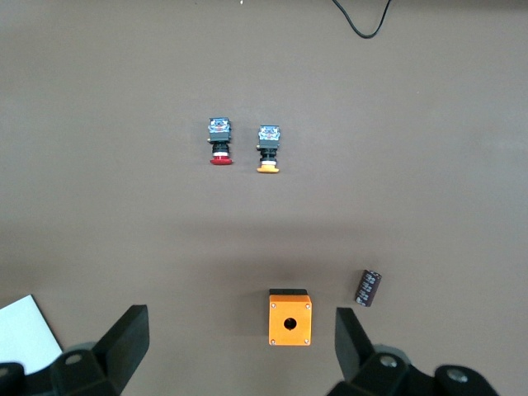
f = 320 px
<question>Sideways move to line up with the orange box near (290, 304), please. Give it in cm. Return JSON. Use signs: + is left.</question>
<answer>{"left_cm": -6}</answer>
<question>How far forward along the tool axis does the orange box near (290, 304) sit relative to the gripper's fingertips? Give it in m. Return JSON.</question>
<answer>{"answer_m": 0.36}</answer>
